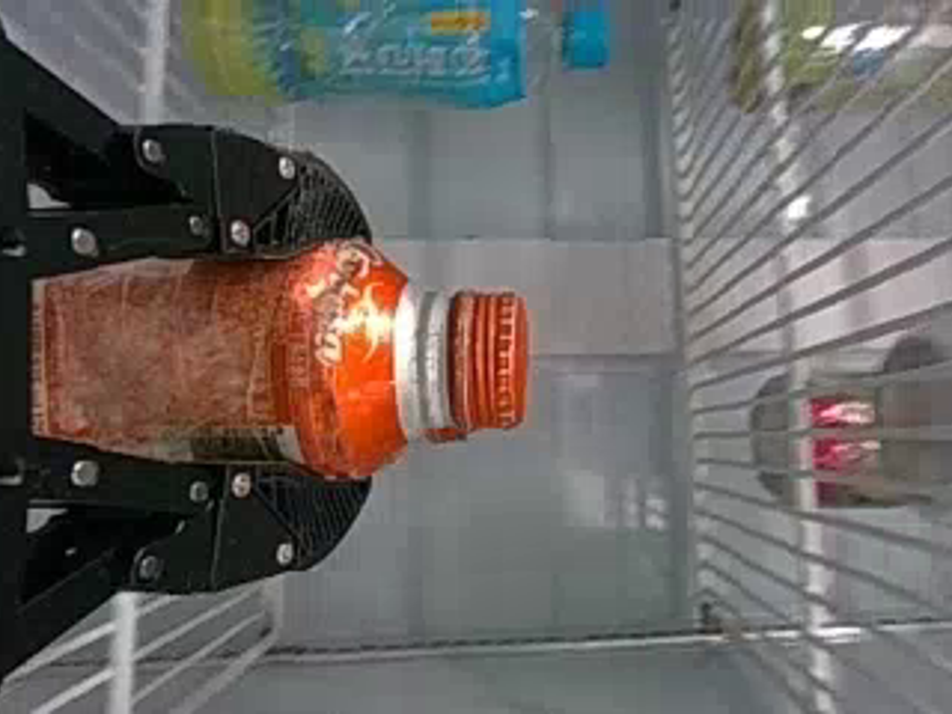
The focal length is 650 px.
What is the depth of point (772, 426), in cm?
32.0
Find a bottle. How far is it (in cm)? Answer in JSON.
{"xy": [296, 361], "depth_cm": 13.5}
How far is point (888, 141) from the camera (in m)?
0.503
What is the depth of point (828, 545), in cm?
47.0
